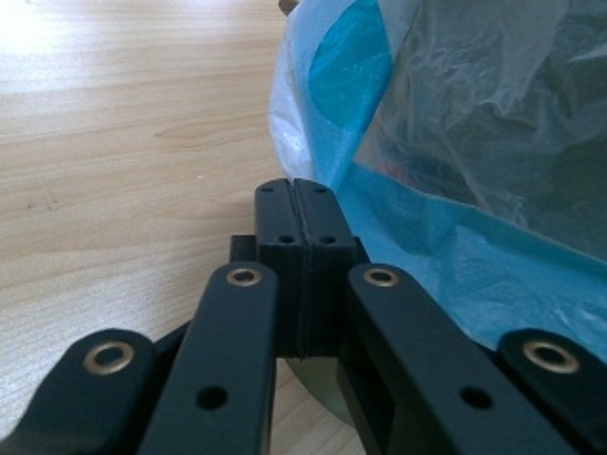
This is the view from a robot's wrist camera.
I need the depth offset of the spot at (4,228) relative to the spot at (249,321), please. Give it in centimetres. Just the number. 10.5
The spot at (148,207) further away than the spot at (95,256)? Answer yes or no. Yes.
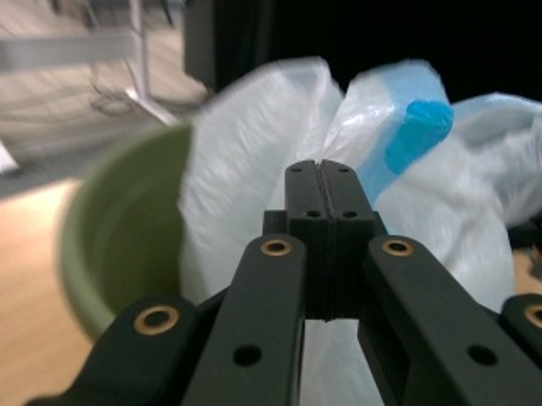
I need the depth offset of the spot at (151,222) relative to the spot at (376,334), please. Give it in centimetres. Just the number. 17.2
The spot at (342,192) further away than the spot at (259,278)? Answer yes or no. Yes.
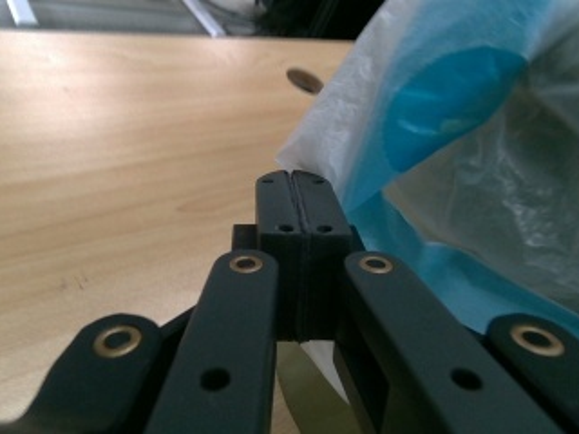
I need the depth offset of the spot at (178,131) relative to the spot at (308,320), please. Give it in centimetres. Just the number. 21.4
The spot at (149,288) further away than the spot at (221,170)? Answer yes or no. No.
